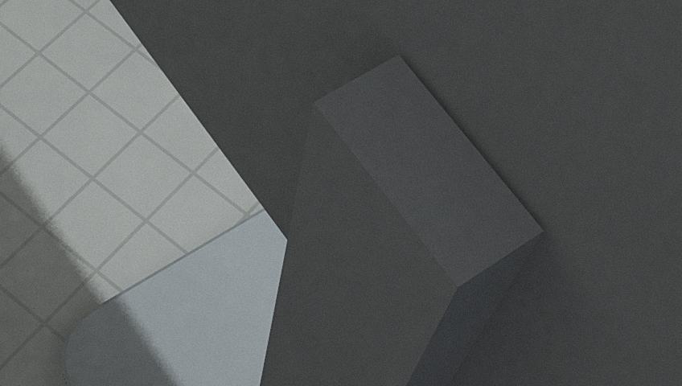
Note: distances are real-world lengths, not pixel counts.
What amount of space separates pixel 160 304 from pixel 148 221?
0.151ft

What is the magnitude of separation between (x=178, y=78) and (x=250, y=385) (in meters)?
0.147

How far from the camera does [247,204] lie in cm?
58.9

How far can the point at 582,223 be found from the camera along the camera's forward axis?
271 millimetres

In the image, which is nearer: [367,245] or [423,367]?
[367,245]

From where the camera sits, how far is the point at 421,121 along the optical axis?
29.3 centimetres

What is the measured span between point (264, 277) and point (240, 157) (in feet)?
0.407

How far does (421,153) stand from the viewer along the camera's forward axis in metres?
0.289

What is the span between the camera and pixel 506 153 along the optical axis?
0.284 metres

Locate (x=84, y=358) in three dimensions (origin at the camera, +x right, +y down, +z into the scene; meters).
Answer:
(-0.109, 0.070, 0.537)

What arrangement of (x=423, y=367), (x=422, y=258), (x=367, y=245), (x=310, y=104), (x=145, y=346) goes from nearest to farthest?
(x=422, y=258)
(x=367, y=245)
(x=423, y=367)
(x=310, y=104)
(x=145, y=346)

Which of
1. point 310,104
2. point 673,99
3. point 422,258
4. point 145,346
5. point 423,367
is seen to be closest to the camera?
point 673,99

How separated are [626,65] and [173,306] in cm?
35.3

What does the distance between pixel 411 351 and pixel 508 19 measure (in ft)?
0.332

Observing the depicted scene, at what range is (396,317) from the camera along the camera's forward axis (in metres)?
0.318

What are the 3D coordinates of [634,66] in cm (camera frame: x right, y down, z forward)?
(5.3, -2.3, 22.7)

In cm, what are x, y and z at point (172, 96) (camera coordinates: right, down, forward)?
(-8.2, -4.7, 61.0)

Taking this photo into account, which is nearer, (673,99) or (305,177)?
(673,99)

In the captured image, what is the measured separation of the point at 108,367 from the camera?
0.536m

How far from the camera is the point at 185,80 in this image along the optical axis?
1.504ft

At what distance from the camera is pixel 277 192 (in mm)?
434

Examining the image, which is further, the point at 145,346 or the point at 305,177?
the point at 145,346

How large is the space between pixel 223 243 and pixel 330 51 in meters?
0.244
